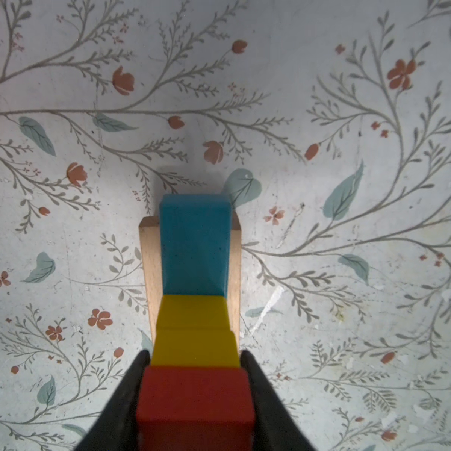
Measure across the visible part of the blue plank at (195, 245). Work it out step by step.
Actual size ≈ 2.9 cm
Edges: (161, 245), (229, 245)
Apparent size = 229 − 161 = 68 px
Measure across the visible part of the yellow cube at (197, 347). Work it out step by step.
Actual size ≈ 2.8 cm
Edges: (154, 346), (236, 348)
Apparent size = √((236 − 154)² + (348 − 346)²) = 82 px
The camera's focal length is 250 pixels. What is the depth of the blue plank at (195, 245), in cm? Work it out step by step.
Distance from the camera = focal length × actual size / apparent size = 250 × 2.9 / 68 = 10.7 cm
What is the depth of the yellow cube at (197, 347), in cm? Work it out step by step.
Distance from the camera = focal length × actual size / apparent size = 250 × 2.8 / 82 = 8.5 cm
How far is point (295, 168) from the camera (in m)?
0.139
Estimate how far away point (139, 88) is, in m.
0.128
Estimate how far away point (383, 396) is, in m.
0.193
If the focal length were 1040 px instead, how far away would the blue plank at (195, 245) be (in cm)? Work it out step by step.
Distance from the camera = focal length × actual size / apparent size = 1040 × 2.9 / 68 = 44.4 cm
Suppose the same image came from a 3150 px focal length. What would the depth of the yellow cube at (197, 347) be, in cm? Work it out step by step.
Distance from the camera = focal length × actual size / apparent size = 3150 × 2.8 / 82 = 107.6 cm
